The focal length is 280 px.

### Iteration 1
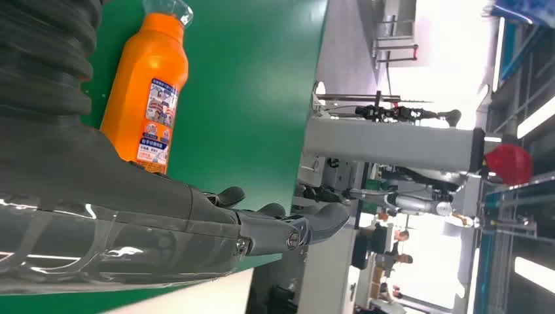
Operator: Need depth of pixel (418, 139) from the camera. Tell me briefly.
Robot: 1.41m, roughly.

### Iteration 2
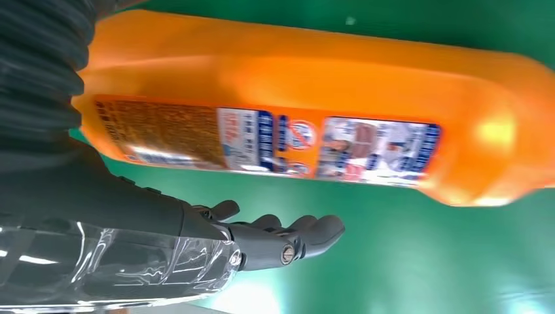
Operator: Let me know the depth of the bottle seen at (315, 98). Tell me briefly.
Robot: 0.13m or so.
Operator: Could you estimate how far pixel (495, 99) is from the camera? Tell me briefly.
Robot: 0.12m from the camera.
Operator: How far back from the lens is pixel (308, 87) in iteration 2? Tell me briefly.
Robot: I'd say 0.12m.
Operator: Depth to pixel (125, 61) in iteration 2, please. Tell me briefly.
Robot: It's roughly 0.13m from the lens.
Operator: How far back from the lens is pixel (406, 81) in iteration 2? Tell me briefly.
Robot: About 0.12m from the camera.
